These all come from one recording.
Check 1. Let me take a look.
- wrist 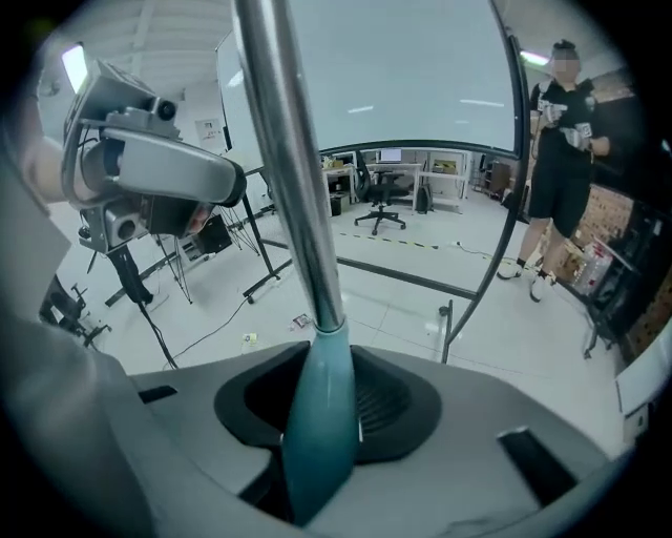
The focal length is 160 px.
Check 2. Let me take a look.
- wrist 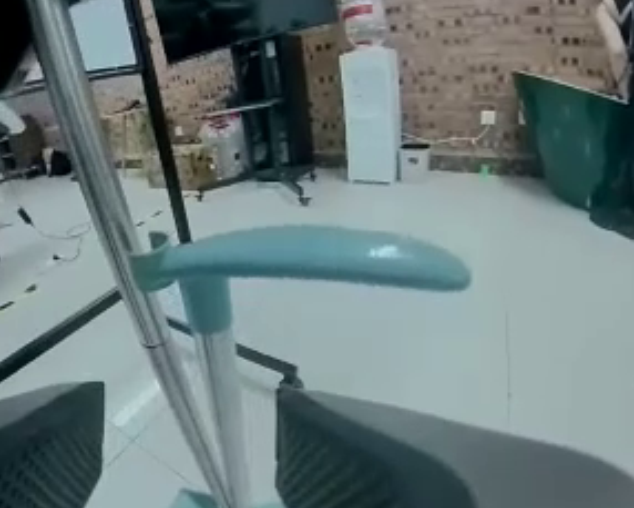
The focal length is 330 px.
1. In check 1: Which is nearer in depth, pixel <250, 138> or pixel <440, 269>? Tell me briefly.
Pixel <250, 138> sits closer.
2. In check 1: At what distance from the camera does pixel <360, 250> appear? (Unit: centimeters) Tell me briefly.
About 148.3 cm from the camera.
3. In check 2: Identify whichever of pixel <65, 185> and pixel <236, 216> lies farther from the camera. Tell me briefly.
It would be pixel <65, 185>.
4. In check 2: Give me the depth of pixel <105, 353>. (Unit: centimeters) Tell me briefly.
About 92.1 cm from the camera.
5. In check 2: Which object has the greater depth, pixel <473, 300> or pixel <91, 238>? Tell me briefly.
That's pixel <91, 238>.
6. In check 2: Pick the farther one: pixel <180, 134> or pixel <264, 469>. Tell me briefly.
The farther one is pixel <180, 134>.
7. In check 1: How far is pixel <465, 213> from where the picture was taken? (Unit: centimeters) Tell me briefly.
207.3 cm or so.
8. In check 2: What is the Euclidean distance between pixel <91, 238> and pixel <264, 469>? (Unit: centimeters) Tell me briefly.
Around 169.3 cm.
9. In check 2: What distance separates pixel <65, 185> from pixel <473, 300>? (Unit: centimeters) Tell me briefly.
It comes to 385.3 cm.
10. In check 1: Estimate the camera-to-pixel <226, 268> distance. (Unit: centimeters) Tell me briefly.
Around 157.1 cm.
